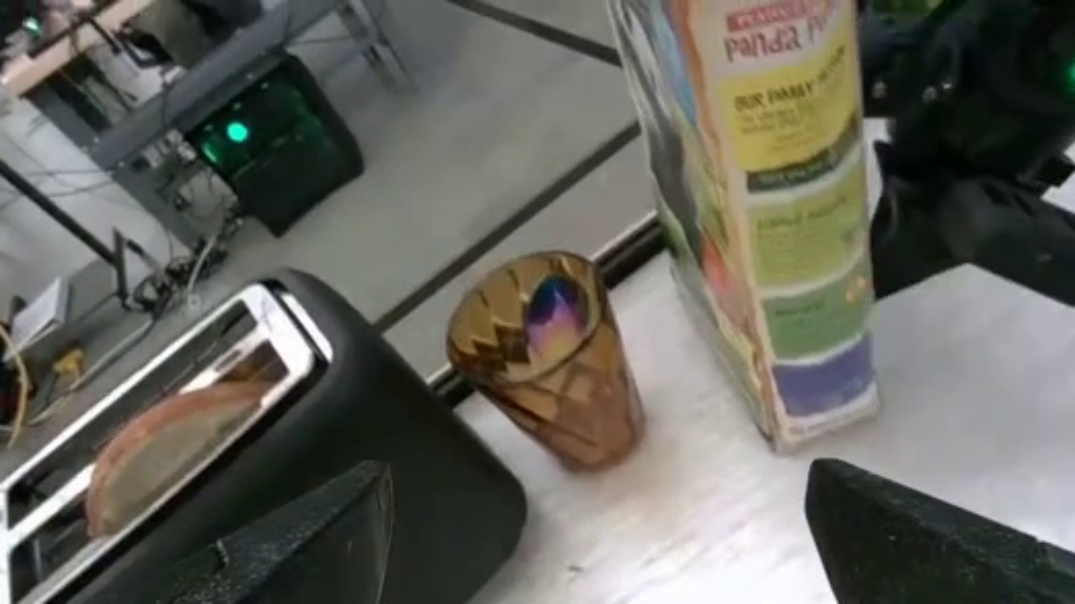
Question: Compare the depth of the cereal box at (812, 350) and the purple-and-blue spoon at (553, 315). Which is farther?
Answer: The purple-and-blue spoon, I'd say.

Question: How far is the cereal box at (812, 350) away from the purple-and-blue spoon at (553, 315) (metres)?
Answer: Best guess: 0.124m.

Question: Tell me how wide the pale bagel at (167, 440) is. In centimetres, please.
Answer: Approximately 2.8cm.

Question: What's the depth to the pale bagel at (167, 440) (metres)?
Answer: It's 0.261m away.

